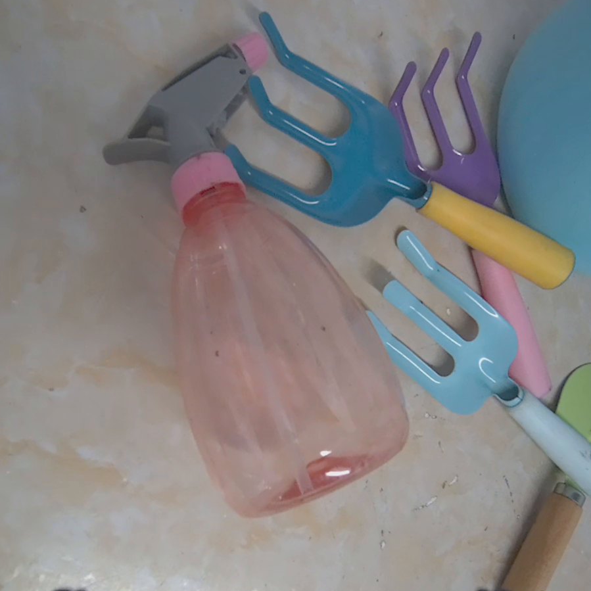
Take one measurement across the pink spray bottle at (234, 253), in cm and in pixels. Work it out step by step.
Physical span ≈ 17.3 cm
Opposite edges: (168, 84), (328, 491)
Span in the image = √((328 − 168)² + (491 − 84)²) = 437 px
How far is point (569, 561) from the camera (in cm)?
33.6
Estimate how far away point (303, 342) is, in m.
0.156
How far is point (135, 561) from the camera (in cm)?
20.6
